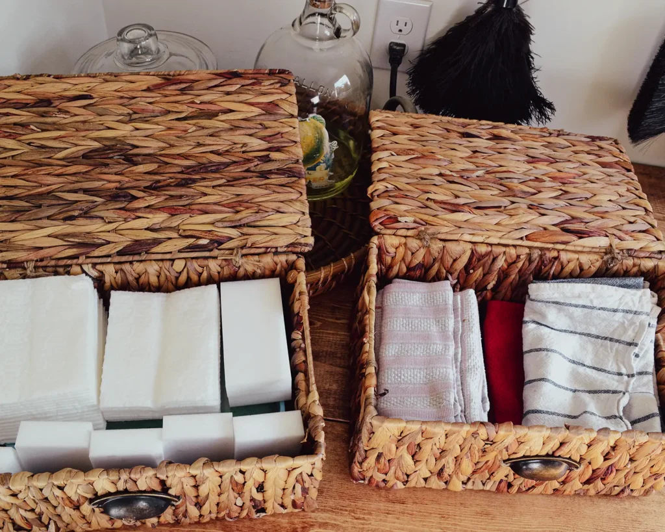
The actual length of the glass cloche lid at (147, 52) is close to 6 in.
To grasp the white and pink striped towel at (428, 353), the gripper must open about 4 in.
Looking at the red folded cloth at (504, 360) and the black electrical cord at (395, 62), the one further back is the black electrical cord.
